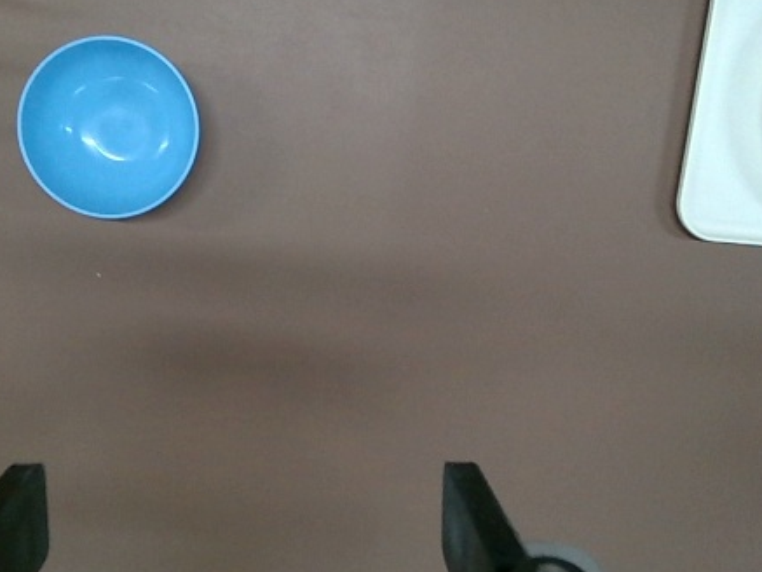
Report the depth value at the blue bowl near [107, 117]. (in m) 0.535 m
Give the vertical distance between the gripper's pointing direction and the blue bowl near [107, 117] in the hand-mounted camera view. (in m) up 0.112 m
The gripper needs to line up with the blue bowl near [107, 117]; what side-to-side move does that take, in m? left 0.135 m
